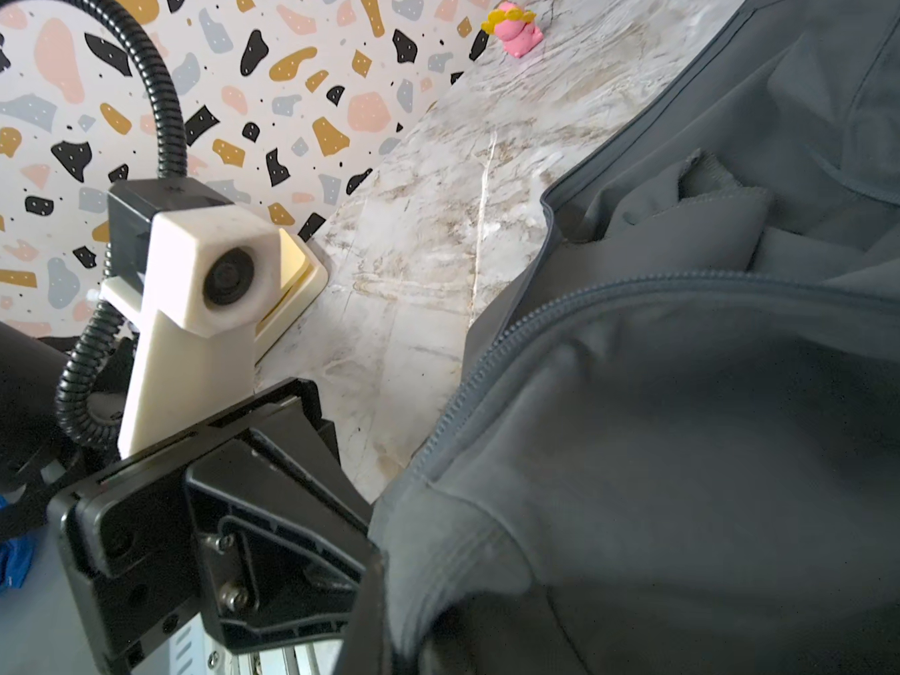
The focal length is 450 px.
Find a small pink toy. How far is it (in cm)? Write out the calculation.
Pixel: (509, 22)
Edges: (496, 9), (535, 46)
Apparent size = sqrt((535 - 496)^2 + (46 - 9)^2) = 54 px
Actual size: about 5.8 cm
Depth = focal length * actual size / apparent size = 450 * 5.8 / 54 = 48.3 cm
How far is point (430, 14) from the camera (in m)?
0.606
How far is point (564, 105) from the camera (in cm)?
42.3
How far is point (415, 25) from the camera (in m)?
0.604
